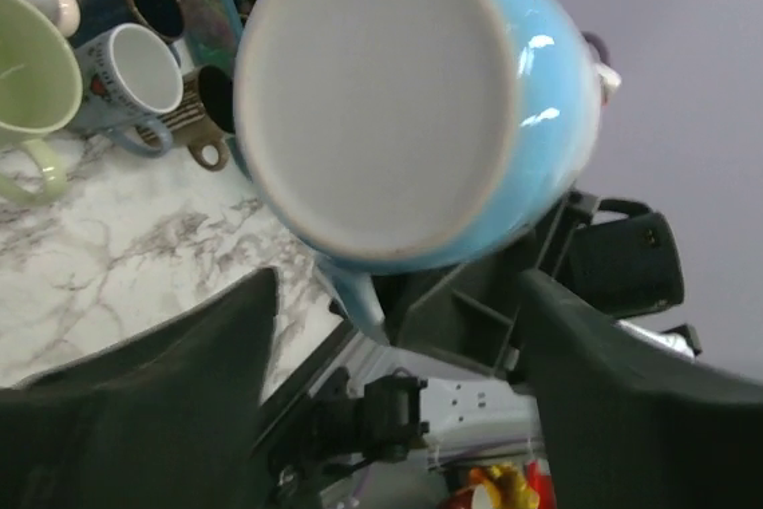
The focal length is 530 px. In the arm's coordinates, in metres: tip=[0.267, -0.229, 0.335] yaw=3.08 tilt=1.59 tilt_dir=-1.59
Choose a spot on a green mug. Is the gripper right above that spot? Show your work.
Green mug: at (35, 77)
Where the gripper would land: (355, 291)
Gap right in the image: about -0.039 m
Gap up in the image: about 0.211 m
Image right, in the arm's axes = (cos(yaw), sin(yaw)) = (cos(3.08), sin(3.08)) = (-0.998, 0.062)
Image up, in the arm's axes = (-sin(yaw), cos(yaw)) = (-0.062, -0.998)
Move = gap right * image right + gap up * image up = -0.039 * (-0.998, 0.062) + 0.211 * (-0.062, -0.998) = (0.026, -0.213) m
Goal = tip + move = (0.267, -0.229) + (0.026, -0.213) = (0.293, -0.442) m
Distance to move = sqrt(0.026^2 + (-0.213)^2) = 0.215 m
Lined up (within 0.02 m)? 0.215 >= 0.02, so no
